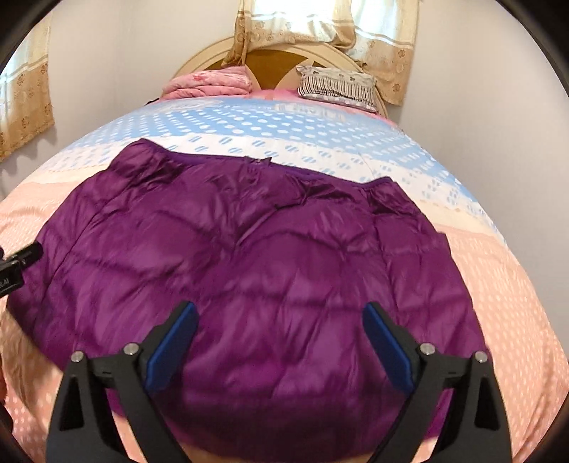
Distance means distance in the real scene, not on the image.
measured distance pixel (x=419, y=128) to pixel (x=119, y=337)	80.9 inches
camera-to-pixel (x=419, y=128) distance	53.0 inches
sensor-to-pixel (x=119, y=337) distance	3.8 inches
